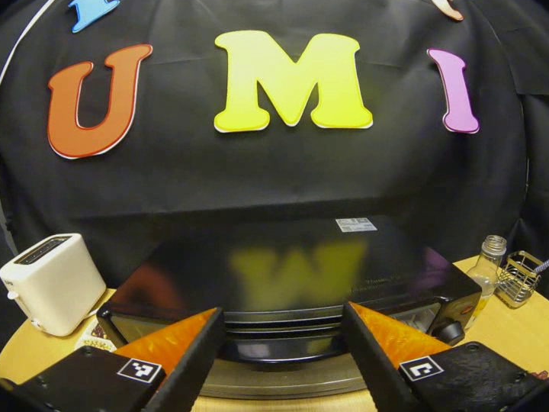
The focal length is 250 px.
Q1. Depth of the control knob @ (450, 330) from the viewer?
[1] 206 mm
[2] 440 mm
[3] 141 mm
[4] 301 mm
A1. 3

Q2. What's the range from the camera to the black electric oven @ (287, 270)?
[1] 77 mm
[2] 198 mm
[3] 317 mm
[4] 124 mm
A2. 2

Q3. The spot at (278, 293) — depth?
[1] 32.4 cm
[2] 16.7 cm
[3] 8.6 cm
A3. 2

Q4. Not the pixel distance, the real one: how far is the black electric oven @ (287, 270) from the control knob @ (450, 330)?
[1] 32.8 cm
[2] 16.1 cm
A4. 2

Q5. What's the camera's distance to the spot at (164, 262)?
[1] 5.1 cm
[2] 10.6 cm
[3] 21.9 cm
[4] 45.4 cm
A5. 3

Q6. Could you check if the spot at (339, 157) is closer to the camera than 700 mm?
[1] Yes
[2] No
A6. 1

